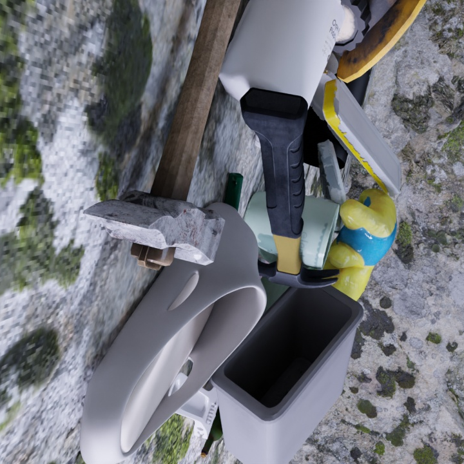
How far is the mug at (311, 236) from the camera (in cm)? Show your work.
Edges: (243, 217), (338, 217)
Actual size ≈ 11.7 cm
Size in the image = 338 − 243 = 95 px
Focal length ≈ 590 px
Distance from the camera = focal length × actual size / size in the image = 590 × 11.7 / 95 = 72.7 cm
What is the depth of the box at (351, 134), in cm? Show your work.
Edges: (319, 82), (398, 195)
Actual size ≈ 18.4 cm
Size in the image = √((398 − 319)² + (195 − 82)²) = 138 px
Distance from the camera = focal length × actual size / size in the image = 590 × 18.4 / 138 = 78.7 cm
